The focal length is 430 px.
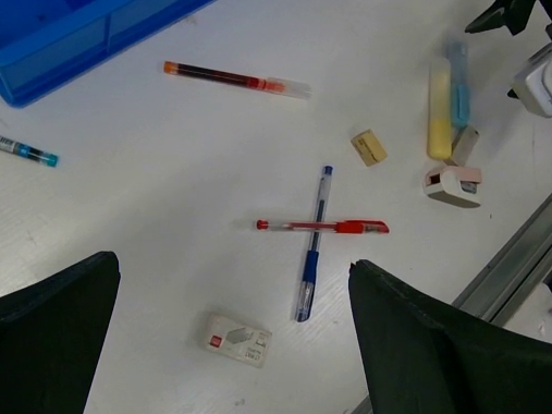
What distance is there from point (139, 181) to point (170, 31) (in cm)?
13.9

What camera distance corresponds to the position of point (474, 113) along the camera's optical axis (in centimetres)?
52.0

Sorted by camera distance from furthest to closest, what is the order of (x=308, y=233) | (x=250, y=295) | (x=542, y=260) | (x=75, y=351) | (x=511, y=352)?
(x=542, y=260)
(x=308, y=233)
(x=250, y=295)
(x=75, y=351)
(x=511, y=352)

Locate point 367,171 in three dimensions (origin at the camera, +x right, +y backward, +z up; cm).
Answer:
(9.2, -44.2, 3.6)

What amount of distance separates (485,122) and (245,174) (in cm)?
31.7

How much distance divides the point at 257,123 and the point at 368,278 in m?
0.290

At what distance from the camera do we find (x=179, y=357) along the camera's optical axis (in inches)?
13.30

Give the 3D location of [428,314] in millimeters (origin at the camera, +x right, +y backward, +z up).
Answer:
(33, -94, -23)

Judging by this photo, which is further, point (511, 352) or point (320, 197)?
point (320, 197)

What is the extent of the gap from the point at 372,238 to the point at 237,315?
16.0 centimetres

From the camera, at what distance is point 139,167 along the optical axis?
34.6cm

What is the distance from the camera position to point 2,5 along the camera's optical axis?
1.033ft

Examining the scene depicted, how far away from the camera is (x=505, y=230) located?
20.28 inches

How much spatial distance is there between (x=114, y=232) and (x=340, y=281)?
8.32 inches

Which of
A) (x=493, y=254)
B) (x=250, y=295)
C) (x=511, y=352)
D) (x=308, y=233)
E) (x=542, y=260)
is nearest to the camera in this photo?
(x=511, y=352)

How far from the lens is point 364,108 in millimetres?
452

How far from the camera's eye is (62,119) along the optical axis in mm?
327

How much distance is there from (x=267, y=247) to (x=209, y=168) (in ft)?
0.286

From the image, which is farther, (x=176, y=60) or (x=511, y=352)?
(x=176, y=60)

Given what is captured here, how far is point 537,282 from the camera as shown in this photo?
0.519 metres

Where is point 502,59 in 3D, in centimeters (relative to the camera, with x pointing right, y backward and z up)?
(28.2, -55.4, 18.4)

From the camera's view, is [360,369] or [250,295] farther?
[360,369]

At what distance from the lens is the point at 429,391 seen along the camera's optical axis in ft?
0.277
